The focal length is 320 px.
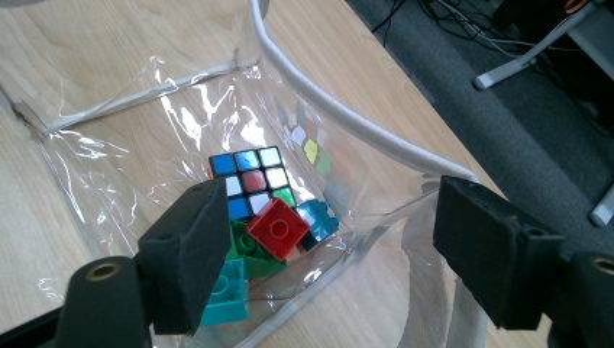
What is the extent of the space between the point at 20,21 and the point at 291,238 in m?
0.33

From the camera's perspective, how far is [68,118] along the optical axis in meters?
0.27

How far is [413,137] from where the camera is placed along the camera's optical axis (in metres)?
0.39

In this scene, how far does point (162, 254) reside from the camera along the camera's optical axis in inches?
2.49

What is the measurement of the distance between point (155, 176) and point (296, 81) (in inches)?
8.26

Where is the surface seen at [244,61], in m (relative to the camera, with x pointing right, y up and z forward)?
(-0.070, 0.125, 0.350)

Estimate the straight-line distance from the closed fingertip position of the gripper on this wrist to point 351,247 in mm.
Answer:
205

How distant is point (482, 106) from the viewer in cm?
146.1

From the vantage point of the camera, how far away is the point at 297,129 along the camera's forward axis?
340 millimetres

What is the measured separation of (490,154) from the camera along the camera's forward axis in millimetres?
1352

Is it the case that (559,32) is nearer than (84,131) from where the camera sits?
No

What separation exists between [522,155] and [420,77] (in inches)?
22.59

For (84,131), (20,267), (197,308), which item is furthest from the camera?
(84,131)

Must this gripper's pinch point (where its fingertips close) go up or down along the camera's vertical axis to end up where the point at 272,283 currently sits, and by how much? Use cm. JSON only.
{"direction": "down", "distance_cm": 8.8}

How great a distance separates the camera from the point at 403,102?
405 mm

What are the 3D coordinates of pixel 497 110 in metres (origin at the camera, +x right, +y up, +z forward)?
(0.901, 0.298, 1.479)

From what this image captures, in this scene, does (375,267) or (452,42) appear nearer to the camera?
(375,267)

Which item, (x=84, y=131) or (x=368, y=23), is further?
(x=368, y=23)

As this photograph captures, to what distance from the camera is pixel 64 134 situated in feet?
0.88

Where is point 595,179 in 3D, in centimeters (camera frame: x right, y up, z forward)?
(137.5, -2.4, 148.7)

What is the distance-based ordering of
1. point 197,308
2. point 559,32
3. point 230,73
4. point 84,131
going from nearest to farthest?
point 197,308
point 84,131
point 230,73
point 559,32

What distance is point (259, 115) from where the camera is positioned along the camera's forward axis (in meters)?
0.33

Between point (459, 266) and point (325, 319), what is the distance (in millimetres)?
217

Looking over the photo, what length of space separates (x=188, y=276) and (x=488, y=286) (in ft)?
0.22

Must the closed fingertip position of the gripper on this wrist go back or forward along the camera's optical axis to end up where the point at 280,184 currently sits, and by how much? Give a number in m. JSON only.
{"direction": "forward", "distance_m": 0.136}

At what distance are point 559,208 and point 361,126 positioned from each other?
5.367 ft

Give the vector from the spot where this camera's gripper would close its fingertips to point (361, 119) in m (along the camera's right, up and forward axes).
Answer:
(0.011, 0.026, 0.002)
